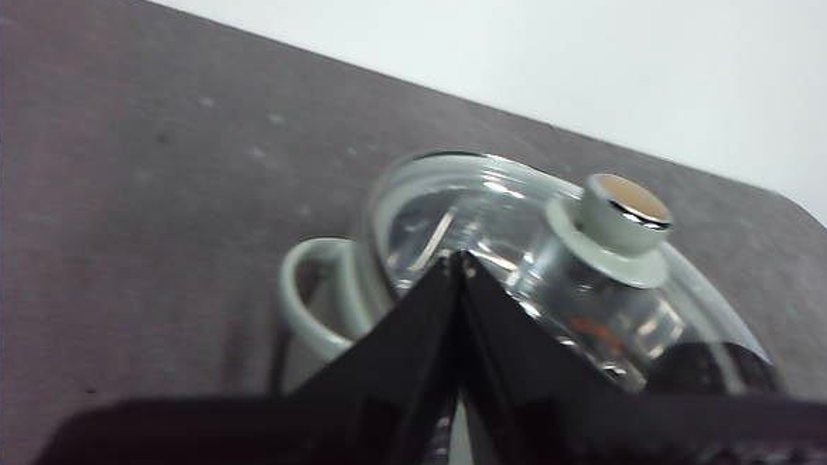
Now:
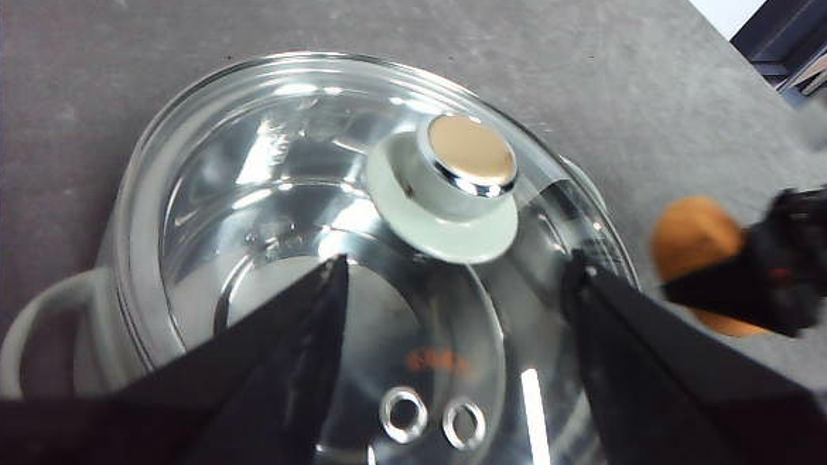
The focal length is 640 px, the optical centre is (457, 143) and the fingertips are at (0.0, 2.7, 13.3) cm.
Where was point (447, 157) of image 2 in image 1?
[616, 197]
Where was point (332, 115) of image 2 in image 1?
[510, 213]
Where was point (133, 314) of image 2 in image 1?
[382, 263]
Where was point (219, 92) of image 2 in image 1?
[434, 169]
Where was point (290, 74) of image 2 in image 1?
[482, 173]
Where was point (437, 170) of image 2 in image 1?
[607, 203]
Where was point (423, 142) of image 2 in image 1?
[596, 185]
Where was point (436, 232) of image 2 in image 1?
[601, 257]
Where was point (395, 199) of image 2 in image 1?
[569, 231]
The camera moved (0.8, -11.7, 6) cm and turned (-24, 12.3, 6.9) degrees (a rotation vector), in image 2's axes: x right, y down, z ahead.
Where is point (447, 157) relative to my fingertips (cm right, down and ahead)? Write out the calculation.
Match in image 1: (616, 197)
Lens distortion: small
Without the rotation = (616, 197) rotated by (24, -12.3, -6.9) degrees = (468, -90)
Shift in y = -90 − 157 = -247 px
Pixels from centre = -90 − 143 = -233 px
Depth = (focal length × move down − pixels from centre × move ahead) ÷ shift = (640 × (-11.7) − (-233) × 6) ÷ (-247) = (-7488 − (-1398)) ÷ (-247) = -6090 ÷ (-247) = 24.7 cm
Right of the camera = (x − centre x) × depth ÷ focal length = (447 − 457) × 24.7 ÷ 640 = -0.4 cm
Down from the camera = (y − centre y) × depth ÷ focal length = (157 − 143) × 24.7 ÷ 640 = 0.5 cm
From the fingertips = (right, down, depth) − fingertips = (-0.4, 0.5, 24.7) − (0.0, 2.7, 13.3) = (-0.4, -2.2, 11.4) cm
Between the fingers? no
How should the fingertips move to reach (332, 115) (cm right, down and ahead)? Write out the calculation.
Match in image 1: (510, 213)
Lens distortion: small
Without the rotation = (510, 213) rotated by (24, -12.3, -6.9) degrees = (361, -61)
Shift in y = -61 − 115 = -176 px
Pixels from centre = -61 − 143 = -204 px
Depth = (focal length × move down − pixels from centre × move ahead) ÷ shift = (640 × (-11.7) − (-204) × 6) ÷ (-176) = (-7488 − (-1224)) ÷ (-176) = -6264 ÷ (-176) = 35.6 cm
Right of the camera = (x − centre x) × depth ÷ focal length = (332 − 457) × 35.6 ÷ 640 = -7.0 cm
Down from the camera = (y − centre y) × depth ÷ focal length = (115 − 143) × 35.6 ÷ 640 = -1.6 cm
From the fingertips = (right, down, depth) − fingertips = (-7.0, -1.6, 35.6) − (0.0, 2.7, 13.3) = (-7.0, -4.3, 22.3) cm
Between the fingers? no
